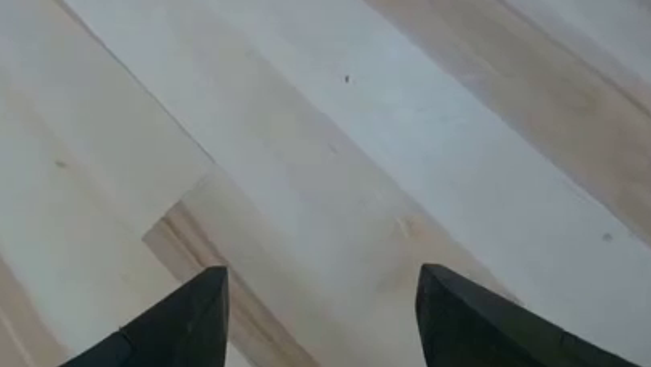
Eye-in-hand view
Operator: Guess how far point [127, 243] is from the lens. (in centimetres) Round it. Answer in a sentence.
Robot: The camera sees point [127, 243] at a depth of 21cm.
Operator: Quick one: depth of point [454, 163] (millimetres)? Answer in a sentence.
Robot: The estimated depth of point [454, 163] from the camera is 206mm.
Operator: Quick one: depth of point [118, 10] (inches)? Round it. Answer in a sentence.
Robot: Seen from the camera, point [118, 10] lies at a depth of 9in.
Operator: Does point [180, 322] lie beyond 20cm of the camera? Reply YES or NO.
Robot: NO
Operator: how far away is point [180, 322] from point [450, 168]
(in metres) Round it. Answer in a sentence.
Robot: Between point [450, 168] and point [180, 322], the distance is 0.15m.
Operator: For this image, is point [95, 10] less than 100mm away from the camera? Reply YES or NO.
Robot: NO
